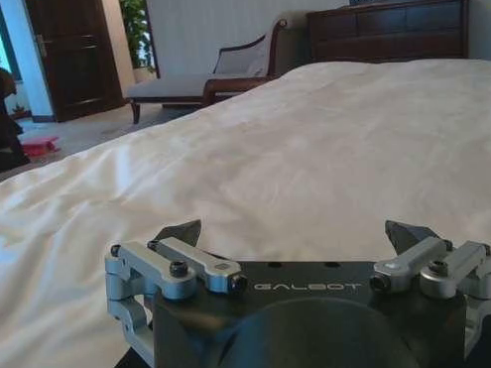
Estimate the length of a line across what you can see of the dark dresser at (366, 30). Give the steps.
Actual span ≈ 112.7 cm
Opposite edges: (309, 33), (468, 25)
Span in the image = √((468 - 309)² + (33 - 25)²) = 159 px
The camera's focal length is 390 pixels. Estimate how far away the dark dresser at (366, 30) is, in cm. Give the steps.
Depth = focal length · actual span / span in the image = 390 · 112.7 / 159 = 276.4 cm
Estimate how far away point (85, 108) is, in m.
4.633
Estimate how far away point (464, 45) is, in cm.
260.4
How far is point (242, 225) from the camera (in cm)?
37.6
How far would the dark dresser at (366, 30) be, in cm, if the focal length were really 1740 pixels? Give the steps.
Depth = focal length · actual span / span in the image = 1740 · 112.7 / 159 = 1233.3 cm
